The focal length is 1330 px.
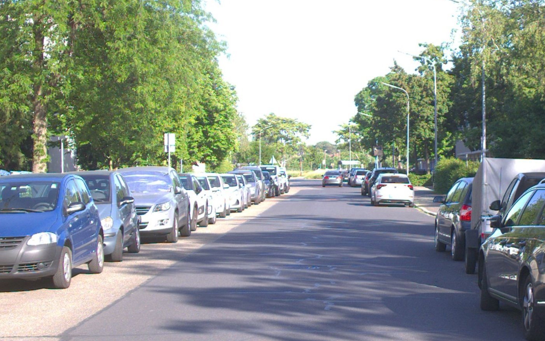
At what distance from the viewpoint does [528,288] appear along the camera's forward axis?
1232 cm

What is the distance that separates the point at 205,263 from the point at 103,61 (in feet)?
141

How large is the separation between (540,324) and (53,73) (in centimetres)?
4753

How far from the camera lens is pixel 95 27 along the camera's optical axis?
190ft

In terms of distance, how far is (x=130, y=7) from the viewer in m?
52.9

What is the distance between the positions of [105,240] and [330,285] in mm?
4034

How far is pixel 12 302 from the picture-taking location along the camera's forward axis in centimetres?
1630

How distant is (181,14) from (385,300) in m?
38.0

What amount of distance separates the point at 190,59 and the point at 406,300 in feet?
132

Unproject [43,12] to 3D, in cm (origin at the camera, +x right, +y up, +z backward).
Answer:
(-897, 615, -5254)

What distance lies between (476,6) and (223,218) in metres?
20.5

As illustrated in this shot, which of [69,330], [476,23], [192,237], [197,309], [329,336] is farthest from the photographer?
[476,23]

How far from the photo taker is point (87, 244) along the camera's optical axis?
18.5m

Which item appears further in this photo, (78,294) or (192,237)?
(192,237)

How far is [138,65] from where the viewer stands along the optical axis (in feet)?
174

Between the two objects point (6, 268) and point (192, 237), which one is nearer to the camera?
point (6, 268)

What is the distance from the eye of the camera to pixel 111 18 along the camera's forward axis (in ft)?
172

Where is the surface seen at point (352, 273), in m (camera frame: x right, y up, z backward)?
(1.16, -1.48, -19.36)

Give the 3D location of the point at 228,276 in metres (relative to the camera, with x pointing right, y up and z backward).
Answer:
(-0.62, -1.49, -18.95)

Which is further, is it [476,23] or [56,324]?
[476,23]

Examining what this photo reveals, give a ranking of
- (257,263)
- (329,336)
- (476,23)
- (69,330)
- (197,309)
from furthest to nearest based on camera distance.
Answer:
(476,23) → (257,263) → (197,309) → (69,330) → (329,336)

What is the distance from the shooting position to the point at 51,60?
190 feet

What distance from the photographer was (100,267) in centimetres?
2167
